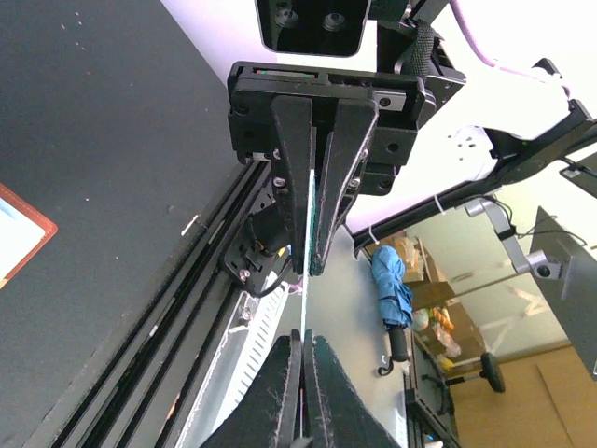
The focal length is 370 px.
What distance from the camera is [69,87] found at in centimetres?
37.2

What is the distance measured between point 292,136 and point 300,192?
2.8 cm

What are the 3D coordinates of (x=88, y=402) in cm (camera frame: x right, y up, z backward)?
(-15.5, -12.9, -26.5)

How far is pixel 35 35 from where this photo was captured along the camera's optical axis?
36.6 centimetres

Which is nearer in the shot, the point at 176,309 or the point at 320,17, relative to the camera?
the point at 320,17

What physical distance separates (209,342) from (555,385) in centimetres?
382.4

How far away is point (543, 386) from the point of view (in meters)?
3.19

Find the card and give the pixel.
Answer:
(305, 299)

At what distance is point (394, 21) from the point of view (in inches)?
6.01

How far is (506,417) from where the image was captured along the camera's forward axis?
3195 mm

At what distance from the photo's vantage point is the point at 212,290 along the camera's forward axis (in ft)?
1.37

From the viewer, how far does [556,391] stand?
3099mm

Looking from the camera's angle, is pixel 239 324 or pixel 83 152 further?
pixel 239 324

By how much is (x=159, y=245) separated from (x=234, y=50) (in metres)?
0.47

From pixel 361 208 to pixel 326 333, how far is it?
0.32m

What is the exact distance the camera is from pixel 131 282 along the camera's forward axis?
1.106 feet

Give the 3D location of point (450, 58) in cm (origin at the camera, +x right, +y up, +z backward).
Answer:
(12.2, 13.6, -29.3)

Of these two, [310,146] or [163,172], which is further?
[163,172]
